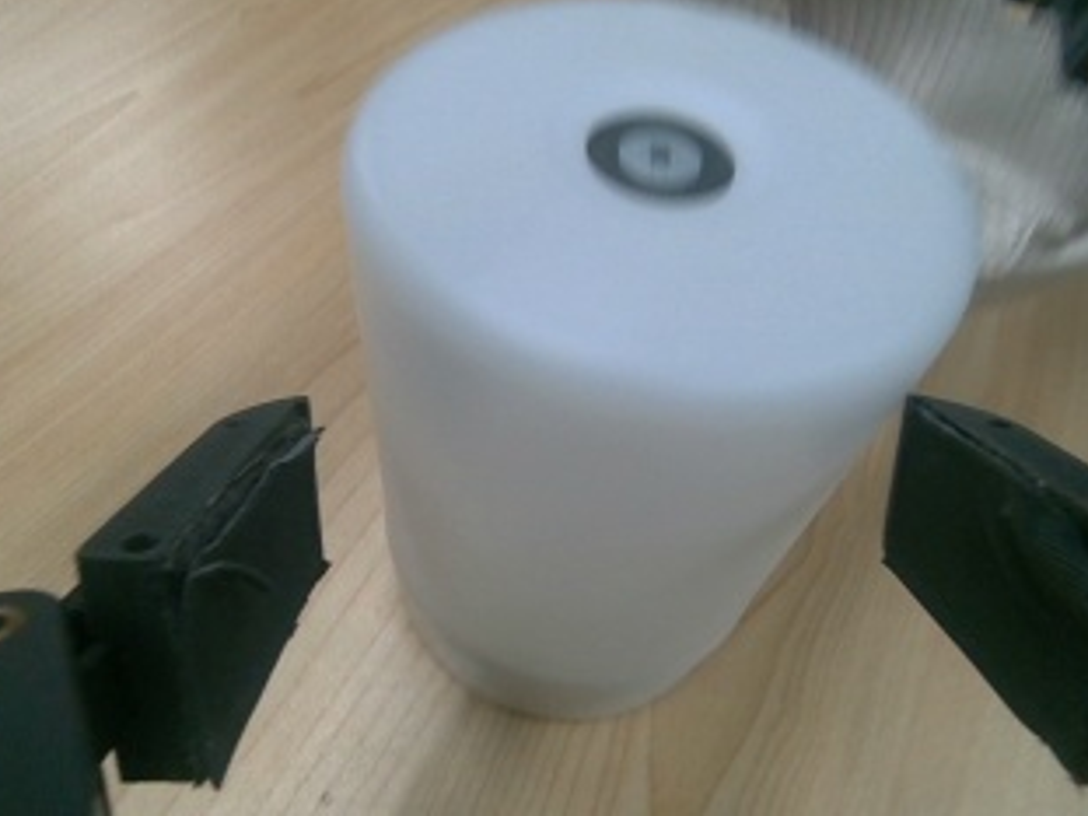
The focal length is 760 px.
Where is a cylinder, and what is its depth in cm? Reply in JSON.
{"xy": [655, 344], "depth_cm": 8.3}
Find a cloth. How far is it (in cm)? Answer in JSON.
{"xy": [1044, 134], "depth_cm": 12.6}
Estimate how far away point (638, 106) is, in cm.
10.6
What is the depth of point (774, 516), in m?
0.106
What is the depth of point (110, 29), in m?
0.318
